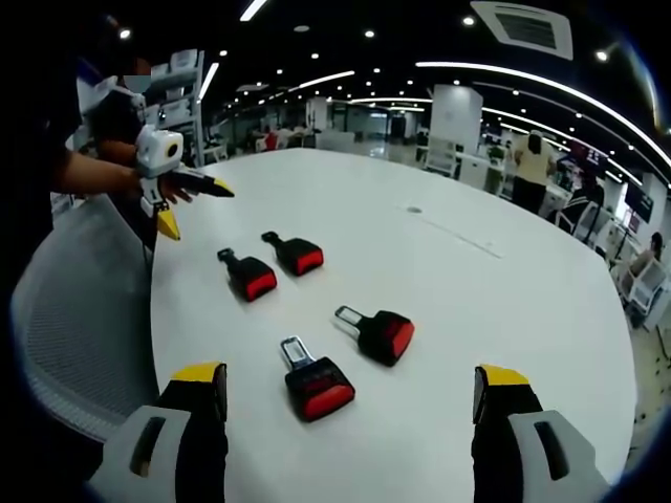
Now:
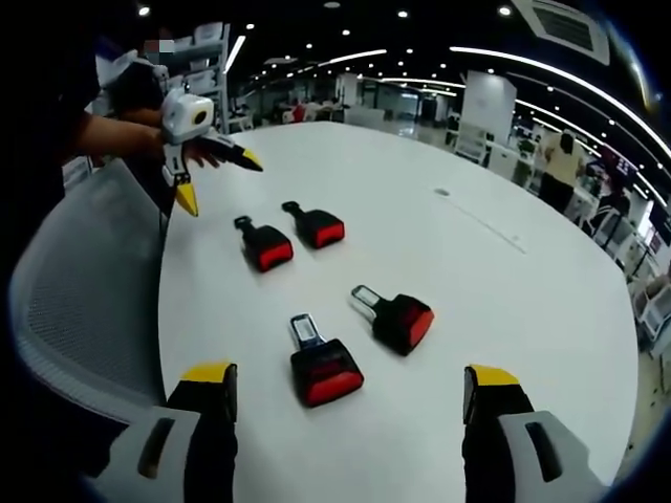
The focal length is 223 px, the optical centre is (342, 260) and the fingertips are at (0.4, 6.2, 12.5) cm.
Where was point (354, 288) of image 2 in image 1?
[337, 309]
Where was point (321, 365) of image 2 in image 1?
[314, 382]
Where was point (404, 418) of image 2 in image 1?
[398, 425]
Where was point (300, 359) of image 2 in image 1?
[293, 379]
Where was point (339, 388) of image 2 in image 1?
[333, 401]
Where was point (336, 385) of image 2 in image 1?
[330, 398]
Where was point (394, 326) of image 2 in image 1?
[378, 341]
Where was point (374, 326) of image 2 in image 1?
[359, 342]
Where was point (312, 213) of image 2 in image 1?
[292, 242]
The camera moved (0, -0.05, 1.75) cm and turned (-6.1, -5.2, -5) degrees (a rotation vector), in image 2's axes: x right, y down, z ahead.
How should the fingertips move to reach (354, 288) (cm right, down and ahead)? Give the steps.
Match in image 1: (337, 309)
Lens distortion: small
Corrected for the turn = (337, 309) rotated by (6.1, 5.2, 5) degrees = (354, 285)
Disparity in y = 285 - 288 = -3 px, too small to triangulate
Estimated depth ≈ 24.7 cm
Right of the camera = (x - centre x) × depth / focal length = (354 - 342) × 24.7 / 223 = 1.3 cm
Down from the camera = (y - centre y) × depth / focal length = (288 - 260) × 24.7 / 223 = 3.1 cm
Offset = (right, down, depth) - fingertips = (1.3, 3.1, 24.7) - (0.4, 6.2, 12.5) = (0.9, -3.1, 12.2) cm
Would the fingertips close on that exact spot? no
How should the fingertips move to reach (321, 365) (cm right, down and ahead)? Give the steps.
Match in image 1: (314, 382)
Lens distortion: too large to triangulate
Estimated depth ≈ 16.5 cm
Right of the camera ≈ -1.7 cm
Down from the camera ≈ 8.5 cm
Offset = (right, down, depth) - fingertips = (-1.7, 8.5, 16.5) - (0.4, 6.2, 12.5) = (-2.1, 2.3, 4.0) cm
Would the fingertips close on that exact spot? no
